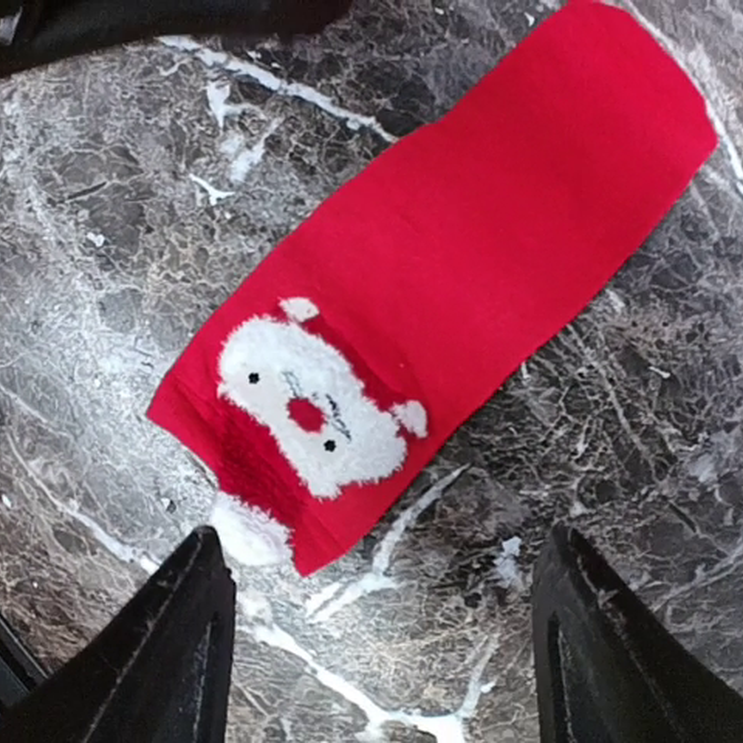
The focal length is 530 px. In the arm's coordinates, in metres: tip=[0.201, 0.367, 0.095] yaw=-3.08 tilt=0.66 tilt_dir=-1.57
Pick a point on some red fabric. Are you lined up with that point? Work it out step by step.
Red fabric: pixel (454, 256)
Spot straight below the gripper: (376, 487)
Offset right in the image: about 0.024 m
Offset up in the image: about 0.070 m
Image right, in the arm's axes = (cos(yaw), sin(yaw)) = (cos(-3.08), sin(-3.08)) = (-0.998, -0.062)
Image up, in the arm's axes = (-sin(yaw), cos(yaw)) = (0.062, -0.998)
Move = offset right * image right + offset up * image up = 0.024 * (-0.998, -0.062) + 0.070 * (0.062, -0.998) = (-0.020, -0.071) m
New position = tip + move = (0.201, 0.367) + (-0.020, -0.071) = (0.181, 0.296) m
Length of the move = sqrt((-0.020)^2 + (-0.071)^2) = 0.074 m
Lined up (within 0.02 m)? 0.074 >= 0.02, so no
